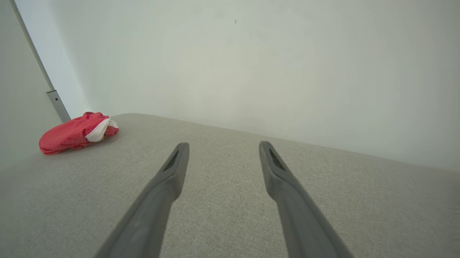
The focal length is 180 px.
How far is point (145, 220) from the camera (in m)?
0.062
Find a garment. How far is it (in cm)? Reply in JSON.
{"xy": [73, 133], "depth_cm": 34.8}
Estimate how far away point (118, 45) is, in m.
0.701
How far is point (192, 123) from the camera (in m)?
0.490
